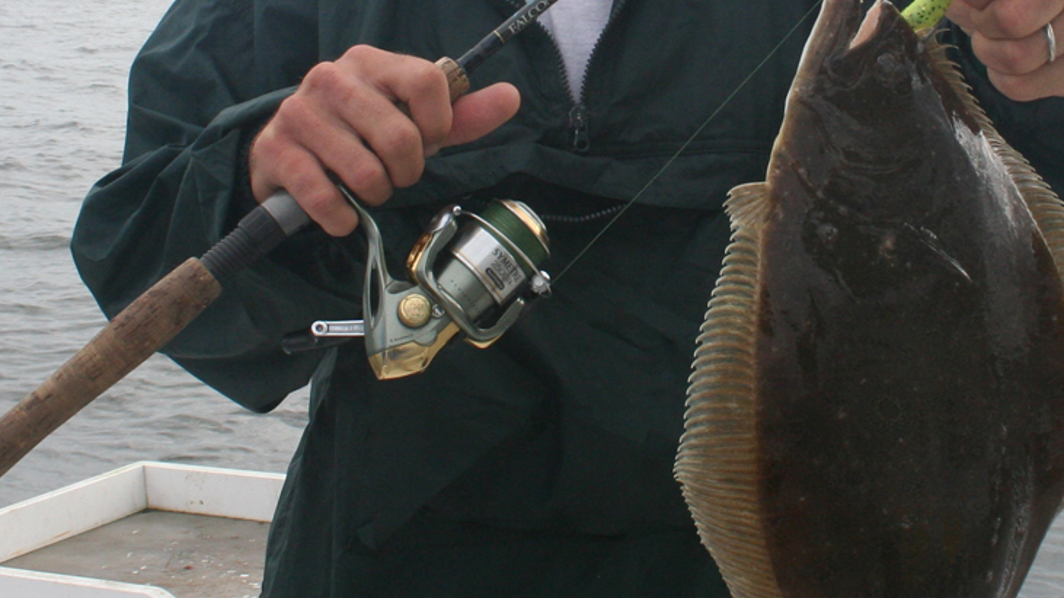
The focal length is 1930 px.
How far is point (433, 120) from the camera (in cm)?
85.9
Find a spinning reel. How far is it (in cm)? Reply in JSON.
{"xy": [446, 287], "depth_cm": 90.6}
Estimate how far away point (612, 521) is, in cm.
96.8
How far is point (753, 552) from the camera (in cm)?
84.7
